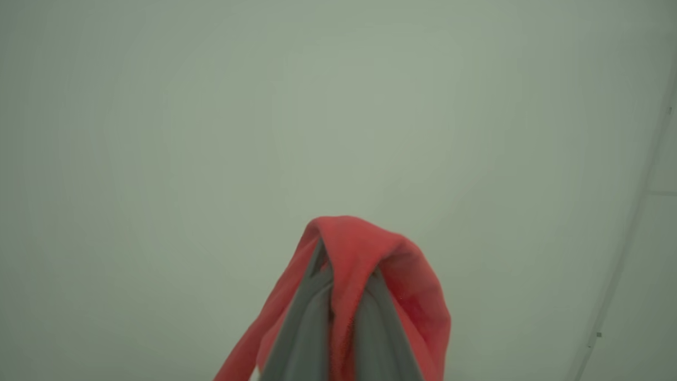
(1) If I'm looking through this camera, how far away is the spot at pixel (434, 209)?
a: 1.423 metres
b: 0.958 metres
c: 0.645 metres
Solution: c: 0.645 metres
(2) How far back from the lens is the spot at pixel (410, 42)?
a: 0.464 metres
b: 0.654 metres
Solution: b: 0.654 metres
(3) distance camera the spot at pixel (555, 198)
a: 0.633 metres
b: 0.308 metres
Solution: a: 0.633 metres
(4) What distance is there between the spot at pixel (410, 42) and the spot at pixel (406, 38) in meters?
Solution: 0.013 metres
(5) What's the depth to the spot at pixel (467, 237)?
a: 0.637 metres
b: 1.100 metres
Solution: a: 0.637 metres
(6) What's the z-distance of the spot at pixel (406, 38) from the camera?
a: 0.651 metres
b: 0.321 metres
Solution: a: 0.651 metres
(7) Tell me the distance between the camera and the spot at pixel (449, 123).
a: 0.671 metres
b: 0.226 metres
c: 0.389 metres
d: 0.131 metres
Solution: a: 0.671 metres
